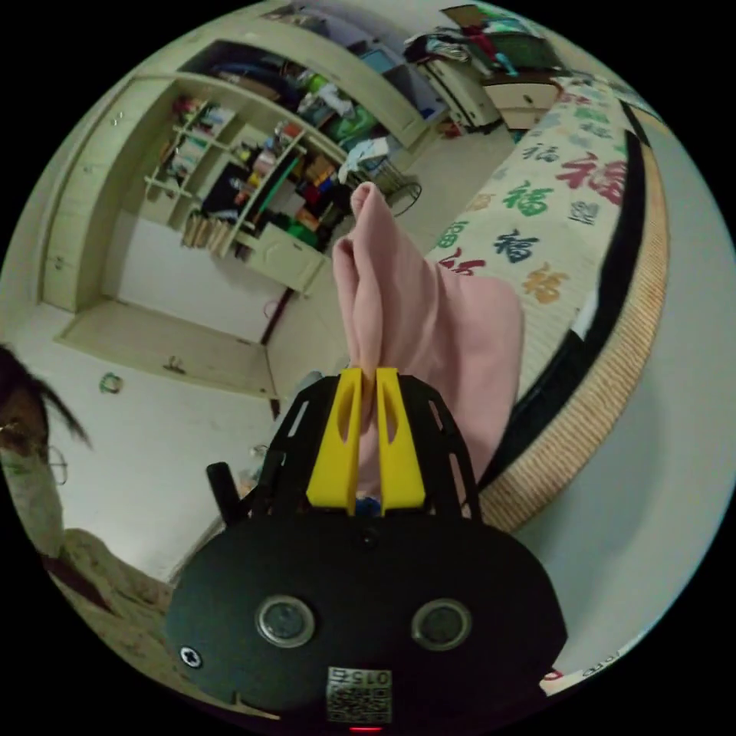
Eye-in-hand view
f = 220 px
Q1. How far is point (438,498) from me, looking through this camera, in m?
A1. 0.059 metres

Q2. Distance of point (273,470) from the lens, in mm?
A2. 67 millimetres

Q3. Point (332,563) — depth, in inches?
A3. 1.5 inches

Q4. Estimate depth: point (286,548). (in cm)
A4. 4.2 centimetres

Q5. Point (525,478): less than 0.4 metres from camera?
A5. yes

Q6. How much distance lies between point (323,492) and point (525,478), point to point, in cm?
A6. 21.7 centimetres

